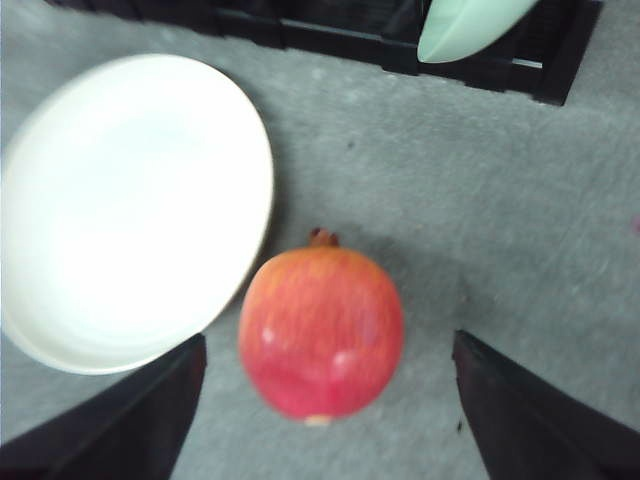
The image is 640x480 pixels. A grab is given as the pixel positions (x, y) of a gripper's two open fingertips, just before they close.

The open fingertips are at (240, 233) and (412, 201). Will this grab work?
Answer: No

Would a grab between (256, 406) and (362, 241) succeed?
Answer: Yes

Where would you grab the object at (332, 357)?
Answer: [[307, 437], [341, 238]]

